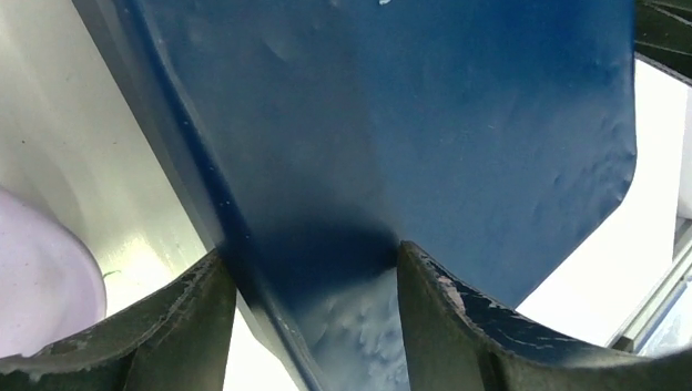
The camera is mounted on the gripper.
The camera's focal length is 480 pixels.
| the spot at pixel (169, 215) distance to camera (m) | 0.163 |
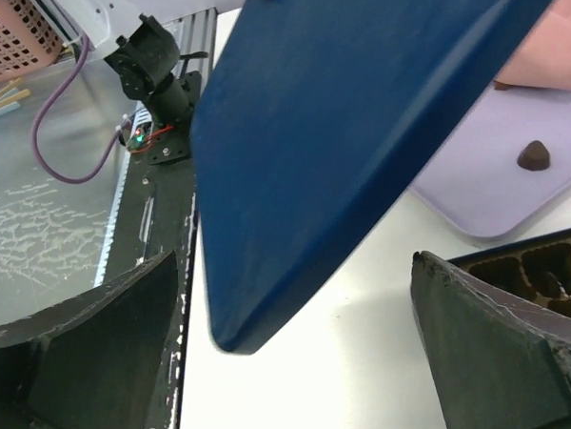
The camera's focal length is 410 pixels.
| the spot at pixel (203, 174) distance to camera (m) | 0.230 |
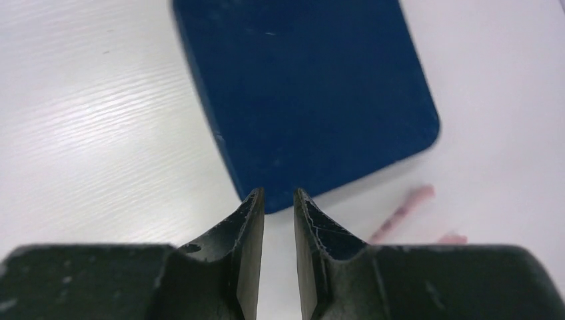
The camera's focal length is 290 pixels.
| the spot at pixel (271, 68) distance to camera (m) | 0.219 |
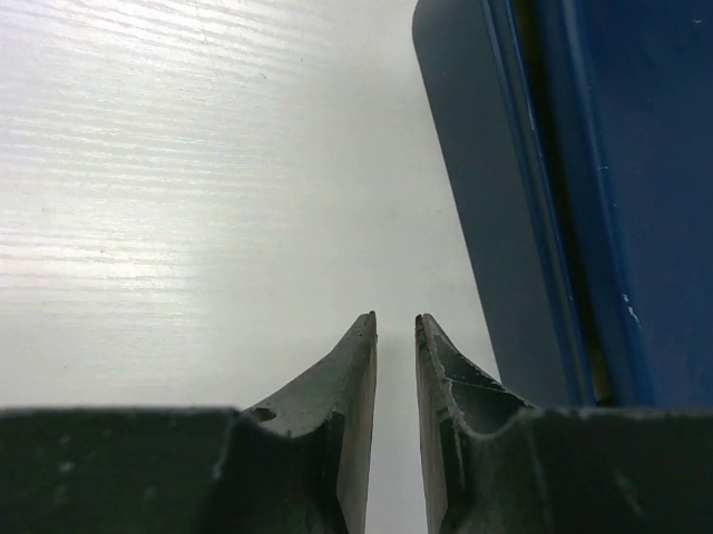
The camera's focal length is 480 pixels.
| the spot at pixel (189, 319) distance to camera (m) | 0.171 |
